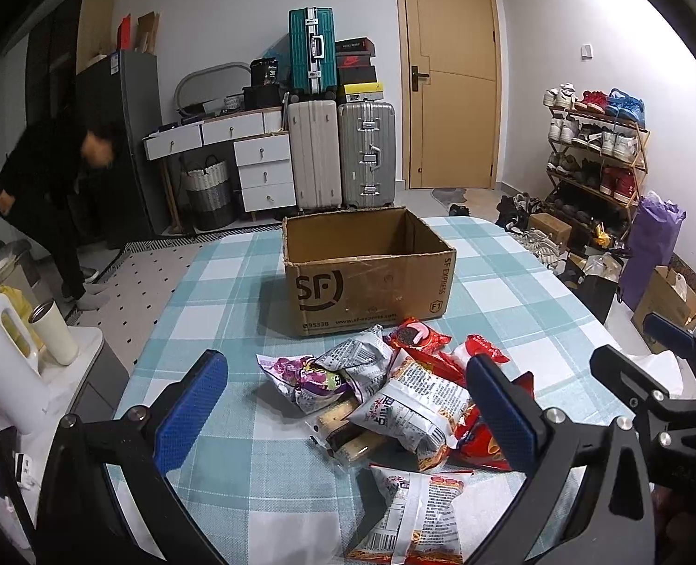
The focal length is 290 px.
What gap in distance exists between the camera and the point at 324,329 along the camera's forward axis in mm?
402

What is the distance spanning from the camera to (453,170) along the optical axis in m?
2.581

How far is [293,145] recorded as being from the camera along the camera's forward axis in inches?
71.50

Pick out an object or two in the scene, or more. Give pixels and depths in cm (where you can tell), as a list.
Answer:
- white noodle-snack bag (414, 513): 16.2 cm
- open cardboard box (368, 277): 36.3 cm
- purple-and-white packet (303, 374): 28.0 cm
- table (516, 277): 50.9 cm
- shoe rack (595, 156)
- wooden door (451, 82): 206.7 cm

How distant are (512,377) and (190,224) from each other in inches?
98.95

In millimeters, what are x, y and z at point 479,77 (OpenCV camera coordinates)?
(1290, -1982, 2024)

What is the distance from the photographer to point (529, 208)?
200.5 cm

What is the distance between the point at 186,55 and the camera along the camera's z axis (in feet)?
5.194

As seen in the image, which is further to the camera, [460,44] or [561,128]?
[460,44]

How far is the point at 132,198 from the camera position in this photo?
1778 mm

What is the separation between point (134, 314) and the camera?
1260mm

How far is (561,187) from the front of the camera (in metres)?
1.692

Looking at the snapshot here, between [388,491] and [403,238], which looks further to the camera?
[403,238]

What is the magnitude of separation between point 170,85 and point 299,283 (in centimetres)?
266.6

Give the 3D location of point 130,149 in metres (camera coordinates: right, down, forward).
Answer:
(-1.680, -1.009, 1.536)

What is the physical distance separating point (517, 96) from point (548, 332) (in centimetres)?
295.7

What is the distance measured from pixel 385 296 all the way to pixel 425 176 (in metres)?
2.564

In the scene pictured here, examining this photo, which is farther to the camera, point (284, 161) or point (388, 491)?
point (284, 161)
